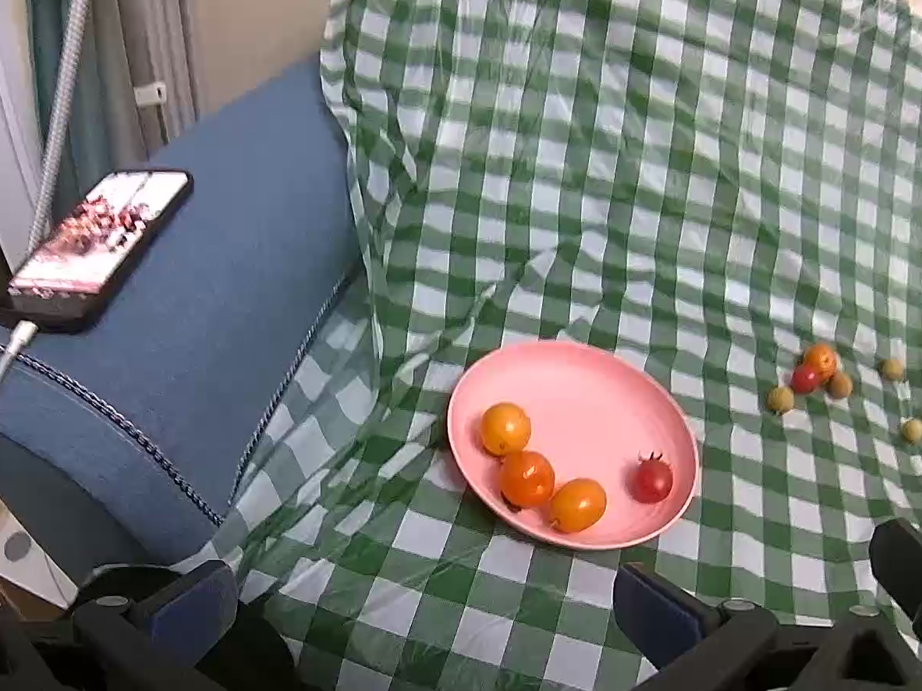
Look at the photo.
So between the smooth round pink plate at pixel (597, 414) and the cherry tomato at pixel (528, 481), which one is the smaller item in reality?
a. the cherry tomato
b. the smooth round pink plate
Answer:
a
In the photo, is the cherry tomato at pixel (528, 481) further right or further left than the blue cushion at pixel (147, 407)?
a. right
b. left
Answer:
a
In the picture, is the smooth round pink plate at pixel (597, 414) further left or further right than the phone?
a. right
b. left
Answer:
a
